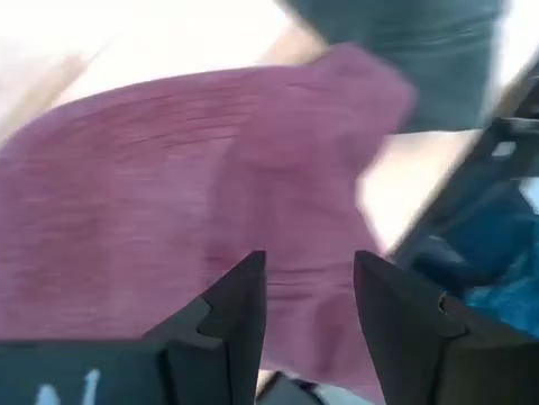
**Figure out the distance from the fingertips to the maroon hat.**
approx 3.8 inches

